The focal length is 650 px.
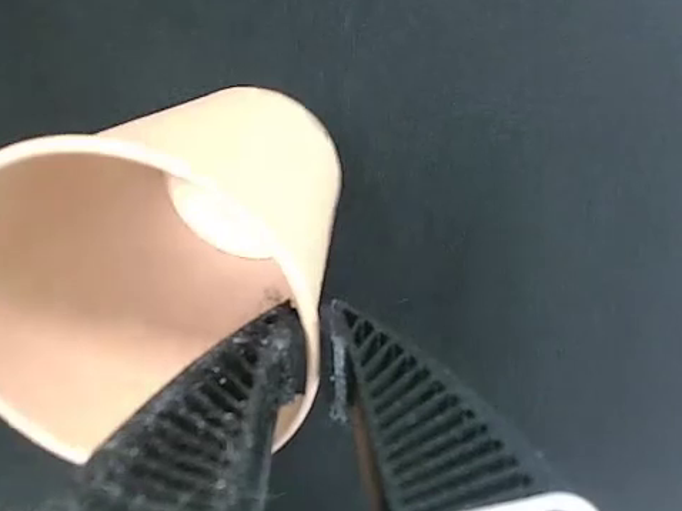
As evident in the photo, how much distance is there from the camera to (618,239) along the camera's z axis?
0.337m

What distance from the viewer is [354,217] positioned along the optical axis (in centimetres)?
26.7

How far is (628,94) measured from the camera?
1.096 ft

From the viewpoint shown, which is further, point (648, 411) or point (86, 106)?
point (648, 411)

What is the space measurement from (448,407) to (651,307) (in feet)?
0.949

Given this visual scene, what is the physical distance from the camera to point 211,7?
0.241 meters

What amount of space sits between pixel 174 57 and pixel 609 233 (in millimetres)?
232

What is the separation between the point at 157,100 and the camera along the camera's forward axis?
0.765 feet

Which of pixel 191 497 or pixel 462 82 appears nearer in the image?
pixel 191 497

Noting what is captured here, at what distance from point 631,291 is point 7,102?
0.987 feet

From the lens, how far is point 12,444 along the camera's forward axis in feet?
0.690

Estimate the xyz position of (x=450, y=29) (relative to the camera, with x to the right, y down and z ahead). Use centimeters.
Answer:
(4.9, -10.3, 29.0)

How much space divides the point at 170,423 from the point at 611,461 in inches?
12.09

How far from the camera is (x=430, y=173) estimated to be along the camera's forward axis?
28.8 cm

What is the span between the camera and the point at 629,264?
1.120 feet

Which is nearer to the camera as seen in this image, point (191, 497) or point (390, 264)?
point (191, 497)

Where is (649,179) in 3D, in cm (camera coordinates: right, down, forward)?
(16.7, -4.1, 34.4)

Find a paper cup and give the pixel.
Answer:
[133,290]
